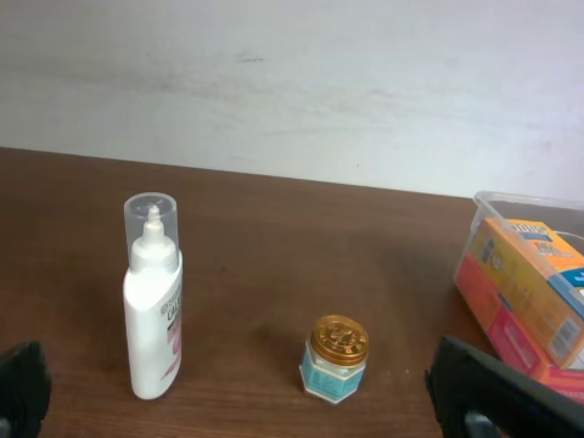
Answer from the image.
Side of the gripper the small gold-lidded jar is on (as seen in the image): right
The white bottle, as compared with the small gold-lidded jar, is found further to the left in the image.
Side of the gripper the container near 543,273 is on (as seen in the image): right
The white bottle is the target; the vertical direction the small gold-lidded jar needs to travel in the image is up.
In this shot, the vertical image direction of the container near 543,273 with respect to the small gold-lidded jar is up.
